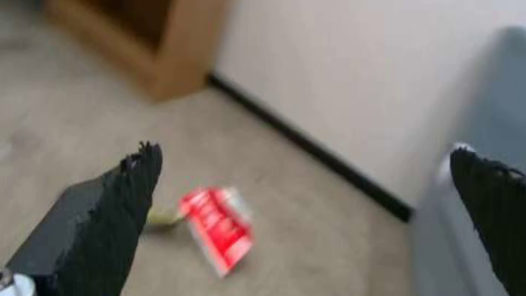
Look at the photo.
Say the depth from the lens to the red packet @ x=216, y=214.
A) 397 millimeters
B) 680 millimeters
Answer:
B
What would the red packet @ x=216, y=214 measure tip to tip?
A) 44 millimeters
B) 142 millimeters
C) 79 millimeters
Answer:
B
